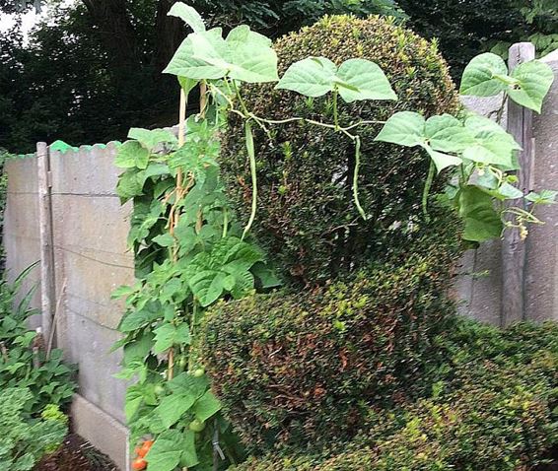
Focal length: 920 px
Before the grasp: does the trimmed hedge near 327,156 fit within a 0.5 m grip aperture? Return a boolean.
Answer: false
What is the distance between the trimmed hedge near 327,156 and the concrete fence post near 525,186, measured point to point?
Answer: 1.01 m
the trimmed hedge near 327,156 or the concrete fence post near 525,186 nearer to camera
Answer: the trimmed hedge
